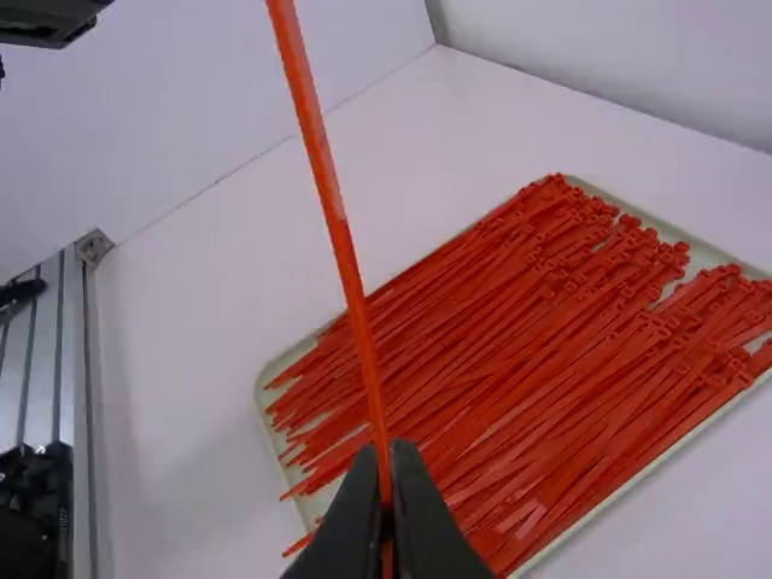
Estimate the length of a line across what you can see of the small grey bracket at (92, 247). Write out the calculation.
Actual size ≈ 5.0 cm
Endpoints: (81, 260), (104, 234)
Size in pixels = sqrt((104 - 81)^2 + (260 - 234)^2) = 35 px
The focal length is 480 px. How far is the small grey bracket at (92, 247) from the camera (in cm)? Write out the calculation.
Distance = focal length * actual size / size in pixels = 480 * 5.0 / 35 = 68.6 cm
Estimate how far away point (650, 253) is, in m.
0.38
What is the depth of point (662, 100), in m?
0.51
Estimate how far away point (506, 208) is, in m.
0.47
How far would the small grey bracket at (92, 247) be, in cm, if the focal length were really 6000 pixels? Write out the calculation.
Distance = focal length * actual size / size in pixels = 6000 * 5.0 / 35 = 857.1 cm
